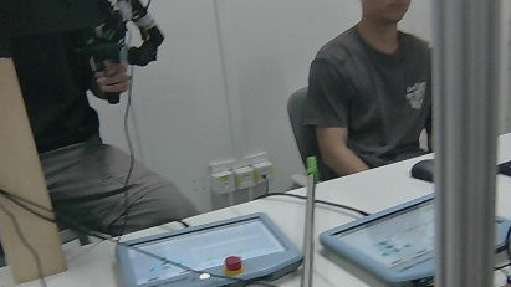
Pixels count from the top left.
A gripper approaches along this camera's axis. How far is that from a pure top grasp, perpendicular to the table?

74°

